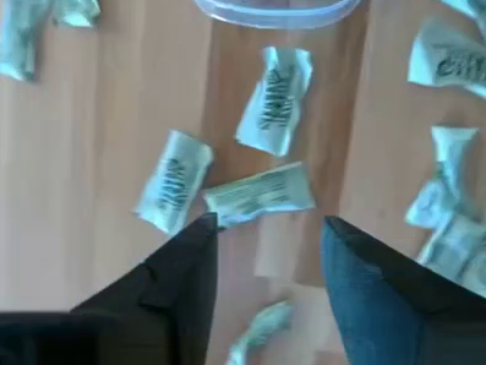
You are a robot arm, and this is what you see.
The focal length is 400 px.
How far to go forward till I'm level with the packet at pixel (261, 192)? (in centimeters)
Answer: 11.8
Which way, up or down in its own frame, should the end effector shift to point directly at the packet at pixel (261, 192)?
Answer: down
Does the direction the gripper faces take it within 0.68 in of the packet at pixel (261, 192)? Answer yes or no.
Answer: No
